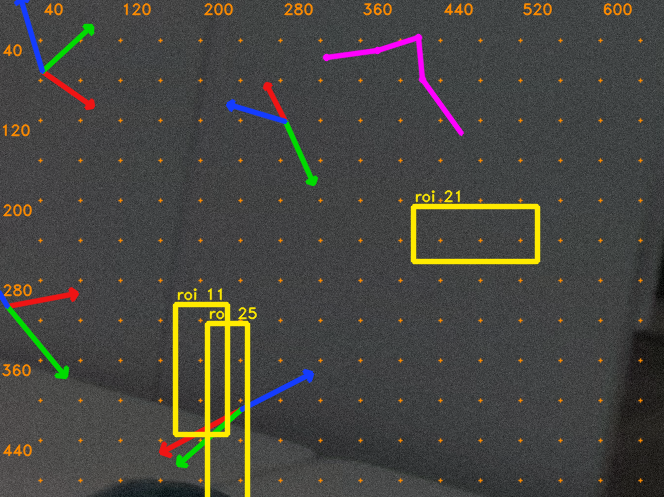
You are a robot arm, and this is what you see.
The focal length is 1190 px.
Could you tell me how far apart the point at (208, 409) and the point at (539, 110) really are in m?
Roughly 0.371m.
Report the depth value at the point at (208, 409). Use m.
That's 1.009m.
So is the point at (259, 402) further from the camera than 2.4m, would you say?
nope
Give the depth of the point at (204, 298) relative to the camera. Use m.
1.013m or so.
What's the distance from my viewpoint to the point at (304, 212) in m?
Roughly 0.976m from the viewpoint.
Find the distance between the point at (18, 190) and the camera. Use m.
Approximately 1.087m.
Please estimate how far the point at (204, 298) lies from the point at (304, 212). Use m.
Roughly 0.118m in a straight line.
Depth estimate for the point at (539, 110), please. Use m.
That's 0.900m.
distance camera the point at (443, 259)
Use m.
It's 0.928m away.
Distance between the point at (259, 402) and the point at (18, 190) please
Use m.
Just about 0.306m.
